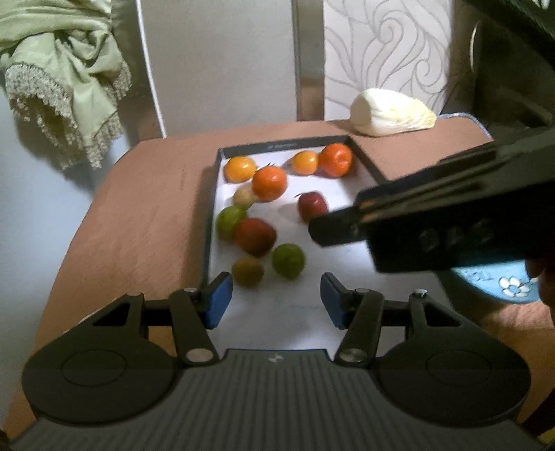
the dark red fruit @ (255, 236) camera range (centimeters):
21.2
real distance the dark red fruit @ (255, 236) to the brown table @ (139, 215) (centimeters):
16.9
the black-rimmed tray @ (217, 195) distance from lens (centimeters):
26.6
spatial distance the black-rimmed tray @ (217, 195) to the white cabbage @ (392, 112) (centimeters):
31.3
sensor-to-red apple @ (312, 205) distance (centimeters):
24.1
